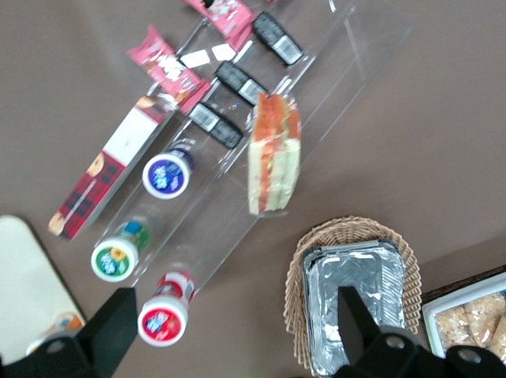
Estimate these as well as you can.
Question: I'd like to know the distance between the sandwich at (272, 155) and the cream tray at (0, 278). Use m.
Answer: 0.595 metres

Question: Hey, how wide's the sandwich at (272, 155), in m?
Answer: 0.051 metres

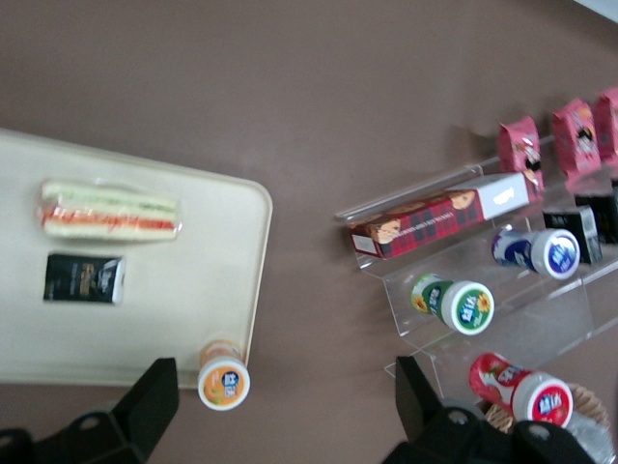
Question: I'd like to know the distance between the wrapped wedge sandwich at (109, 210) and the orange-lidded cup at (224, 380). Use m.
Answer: 0.215 metres

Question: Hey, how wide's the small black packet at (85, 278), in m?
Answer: 0.051 metres

